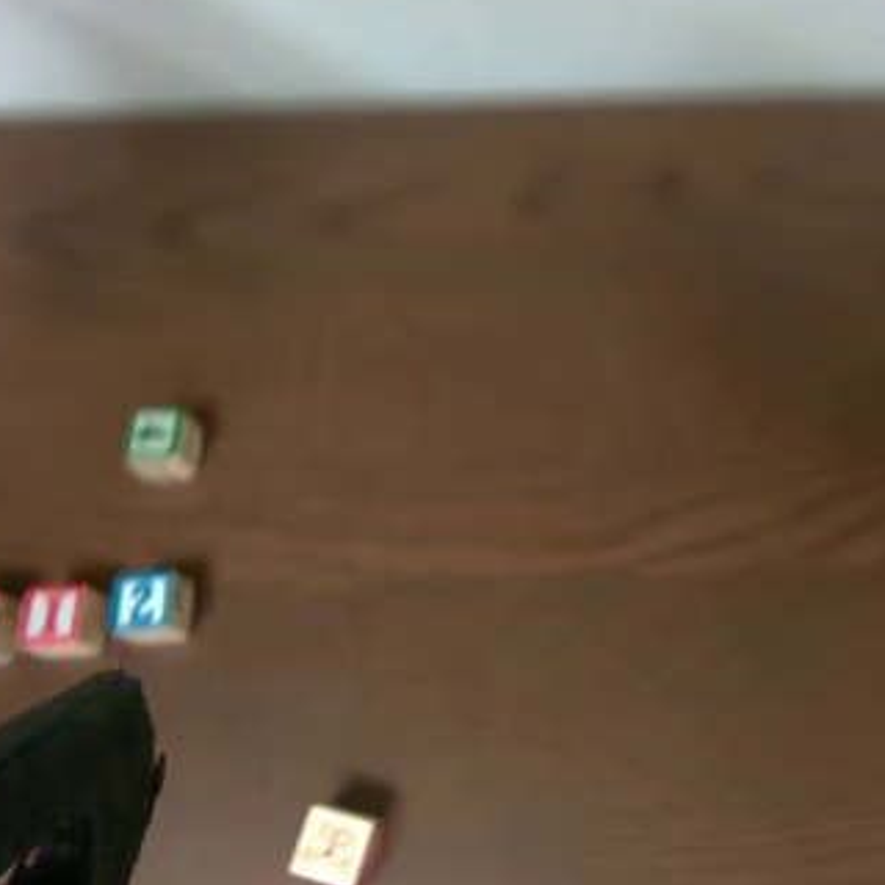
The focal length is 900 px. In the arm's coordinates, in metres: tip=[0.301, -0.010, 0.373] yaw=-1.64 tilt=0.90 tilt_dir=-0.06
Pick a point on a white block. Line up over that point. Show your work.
White block: pixel (341, 833)
Going straight down, the gripper lands at: (581, 841)
Error right in the image ≈ -0.111 m
Error up in the image ≈ 0.001 m
Image right, in the arm's axes = (cos(yaw), sin(yaw)) = (cos(-1.64), sin(-1.64)) = (-0.069, -0.998)
Image up, in the arm's axes = (-sin(yaw), cos(yaw)) = (0.998, -0.069)
Move = error right × image right + error up × image up = -0.111 × (-0.069, -0.998) + 0.001 × (0.998, -0.069) = (0.009, 0.111) m
Target = tip + move = (0.301, -0.010) + (0.009, 0.111) = (0.310, 0.101) m
Length of the move = √(0.009² + 0.111²) = 0.111 m
Lined up before the move (within 0.02 m)? 0.111 ≥ 0.02, so no
